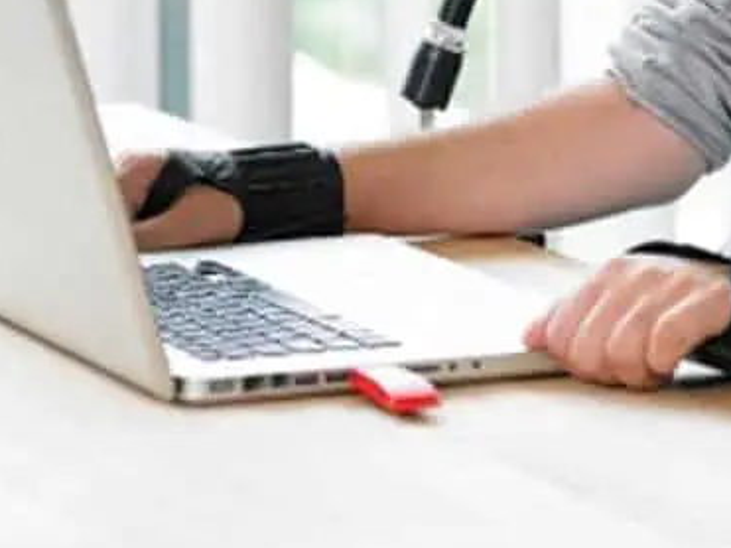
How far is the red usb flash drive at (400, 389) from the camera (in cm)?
347.6
